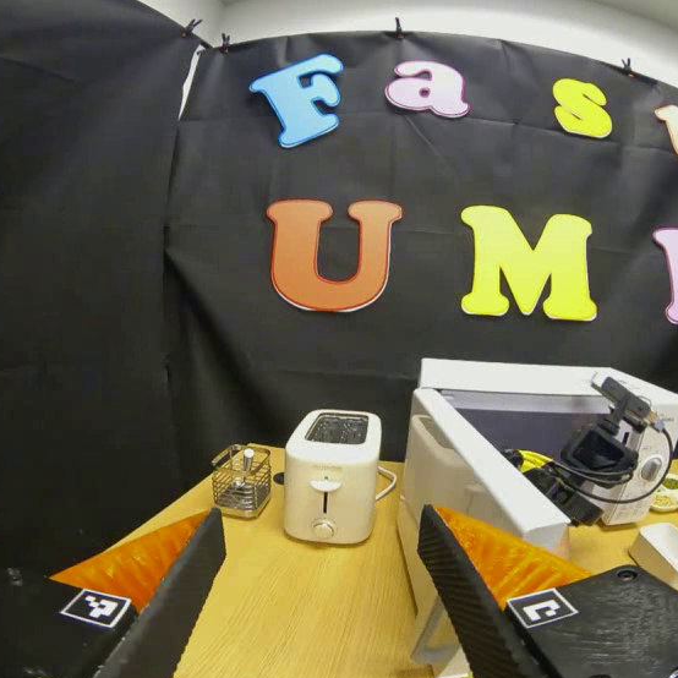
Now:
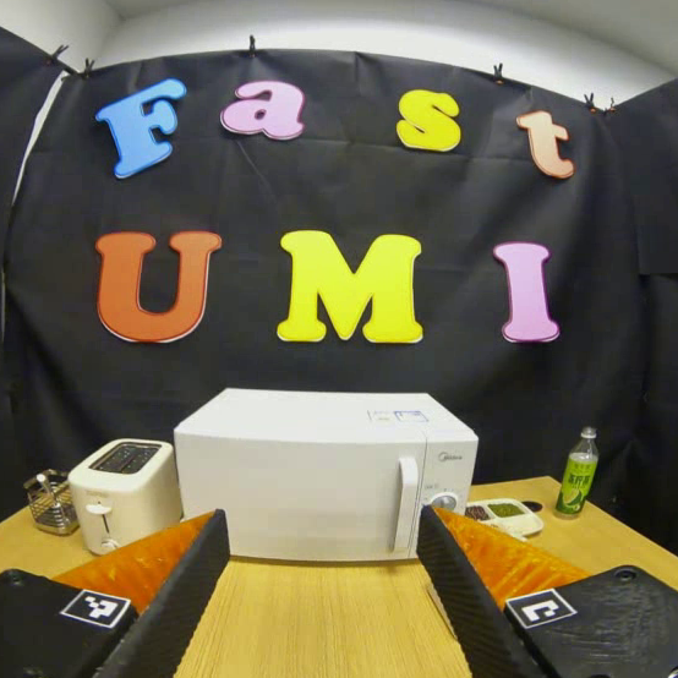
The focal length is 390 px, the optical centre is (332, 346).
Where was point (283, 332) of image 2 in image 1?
[467, 305]
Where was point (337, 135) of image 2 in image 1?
[501, 116]
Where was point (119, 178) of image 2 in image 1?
[284, 147]
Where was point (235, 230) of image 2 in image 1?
[413, 203]
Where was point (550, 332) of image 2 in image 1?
out of view
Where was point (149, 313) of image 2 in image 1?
[329, 282]
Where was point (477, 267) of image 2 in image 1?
[640, 250]
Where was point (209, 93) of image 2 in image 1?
[367, 70]
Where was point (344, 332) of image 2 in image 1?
[526, 307]
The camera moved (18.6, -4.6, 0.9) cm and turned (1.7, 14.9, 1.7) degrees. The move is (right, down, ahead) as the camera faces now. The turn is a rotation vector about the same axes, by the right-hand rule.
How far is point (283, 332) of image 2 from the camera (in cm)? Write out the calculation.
Match in image 1: (467, 305)
Lens distortion: too large to triangulate
Depth by eye ≈ 86.7 cm
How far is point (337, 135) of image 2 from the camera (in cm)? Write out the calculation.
Match in image 1: (501, 116)
Lens distortion: too large to triangulate
Depth by eye ≈ 86.4 cm
